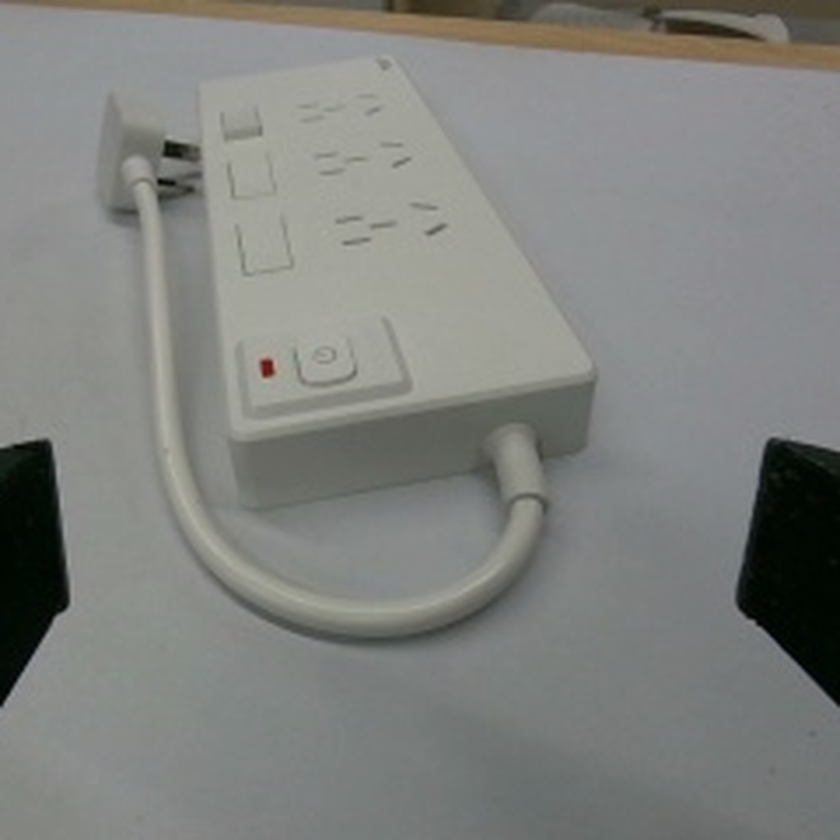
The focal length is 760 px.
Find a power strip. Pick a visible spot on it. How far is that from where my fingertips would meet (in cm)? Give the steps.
Where the fingertips would meet: at (391, 463), depth ≈ 11.2 cm
Power strip: at (400, 344), depth ≈ 18.6 cm
Ahead = object depth - fingertip depth = 18.6 - 11.2 = 7.4 cm
Right of the fingertips ≈ 0.8 cm
Down from the fingertips ≈ -2.5 cm
Straight-line distance = sqrt(ahead^2 + right^2 + down^2) = sqrt(7.4^2 + 0.8^2 + (-2.5)^2) = 7.9 cm
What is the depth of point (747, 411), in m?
0.194
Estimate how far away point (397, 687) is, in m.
0.149
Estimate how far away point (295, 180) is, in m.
0.249
